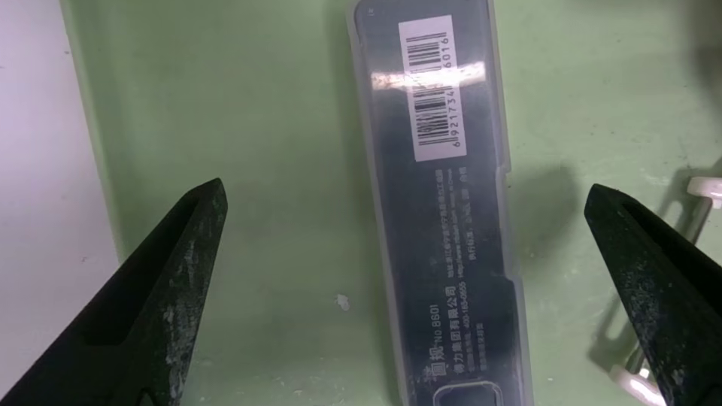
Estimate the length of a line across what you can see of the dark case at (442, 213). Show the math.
Actual span ≈ 3.4 cm
Edge pixels: (376, 221), (506, 207)
Span in pixels = √((506 - 376)² + (221 - 207)²) = 131 px
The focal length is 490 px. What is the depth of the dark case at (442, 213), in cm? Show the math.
Distance from the camera = focal length × actual span / span in pixels = 490 × 3.4 / 131 = 12.7 cm
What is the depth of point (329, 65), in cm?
13.4
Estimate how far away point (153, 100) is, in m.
0.138
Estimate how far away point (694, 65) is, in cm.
12.9
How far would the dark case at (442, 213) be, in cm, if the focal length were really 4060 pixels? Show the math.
Distance from the camera = focal length × actual span / span in pixels = 4060 × 3.4 / 131 = 105.4 cm
